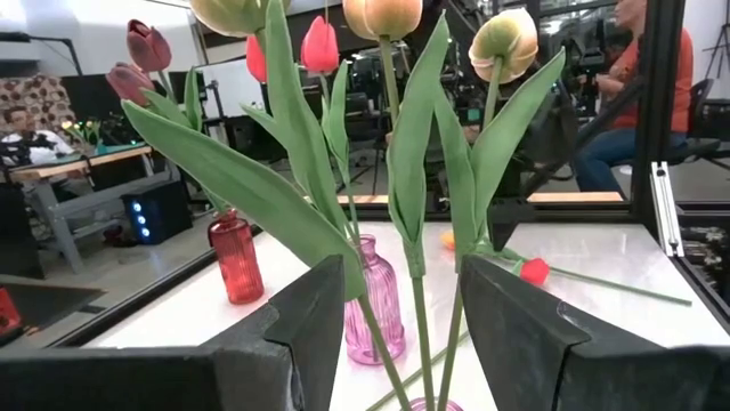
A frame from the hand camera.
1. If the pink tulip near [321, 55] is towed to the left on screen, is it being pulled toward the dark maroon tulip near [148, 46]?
Yes
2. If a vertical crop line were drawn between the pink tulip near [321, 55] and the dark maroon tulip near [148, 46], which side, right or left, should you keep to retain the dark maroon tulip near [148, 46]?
Left
